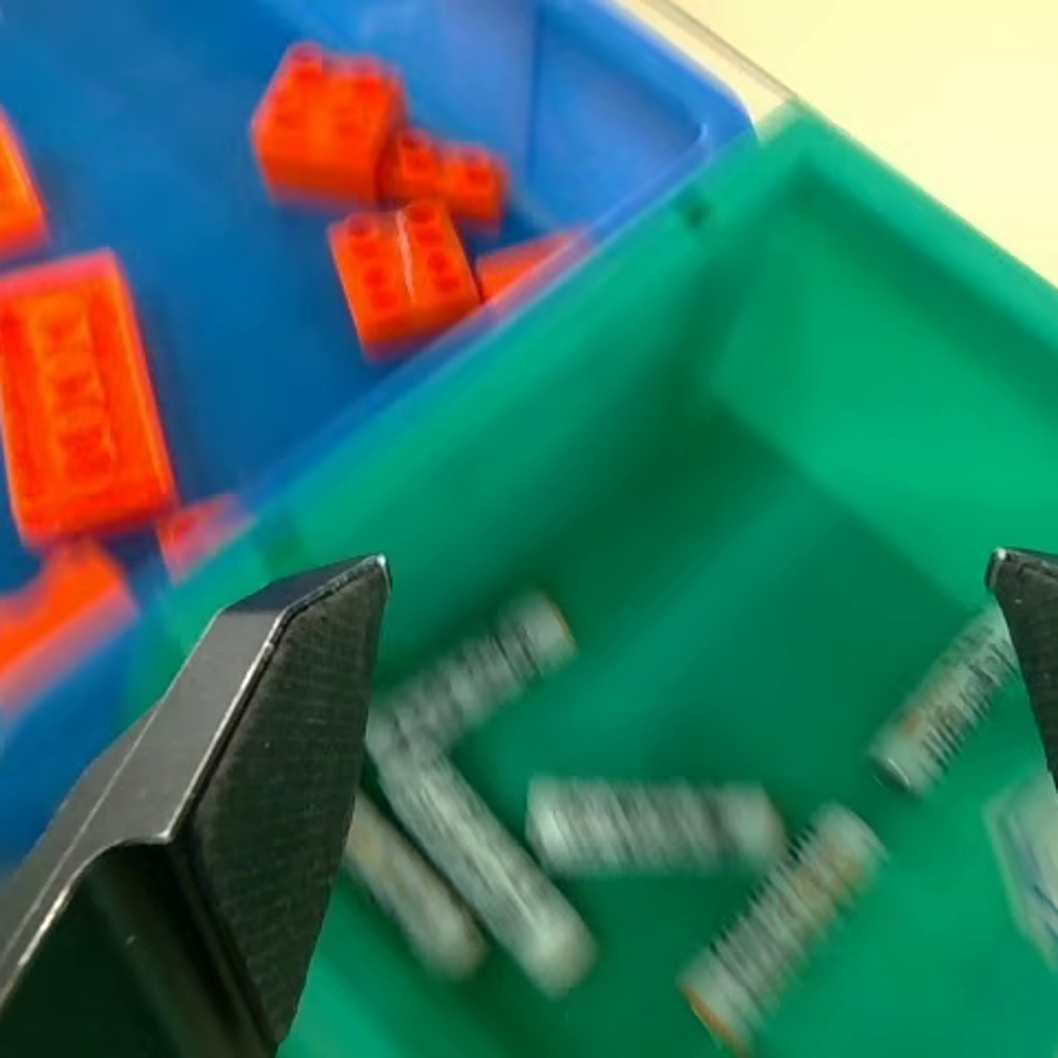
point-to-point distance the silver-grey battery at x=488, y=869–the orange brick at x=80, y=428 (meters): 0.14
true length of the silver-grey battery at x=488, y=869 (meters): 0.06
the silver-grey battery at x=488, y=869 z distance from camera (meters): 0.18
